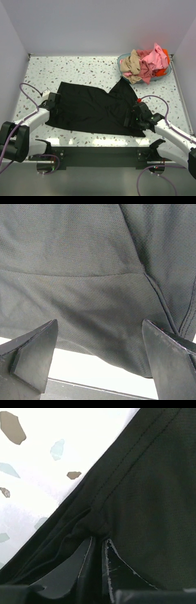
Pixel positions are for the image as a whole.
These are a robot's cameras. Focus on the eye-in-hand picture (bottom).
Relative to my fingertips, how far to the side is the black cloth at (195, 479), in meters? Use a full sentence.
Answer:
Centering the tool tip on the black cloth at (195, 479) calls for a sideways translation of 0.06 meters right.
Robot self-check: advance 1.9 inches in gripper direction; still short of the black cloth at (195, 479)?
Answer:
Nope.
